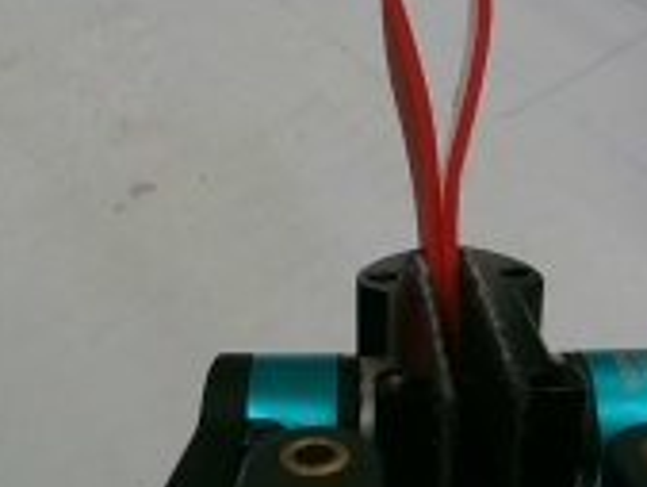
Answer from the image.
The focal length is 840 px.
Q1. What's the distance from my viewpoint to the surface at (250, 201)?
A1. approximately 11.0 inches

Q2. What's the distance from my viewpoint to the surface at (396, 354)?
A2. approximately 3.6 inches

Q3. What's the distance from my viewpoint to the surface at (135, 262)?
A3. approximately 10.5 inches

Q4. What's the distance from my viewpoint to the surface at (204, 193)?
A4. approximately 11.2 inches

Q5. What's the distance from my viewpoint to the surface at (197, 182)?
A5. approximately 11.3 inches

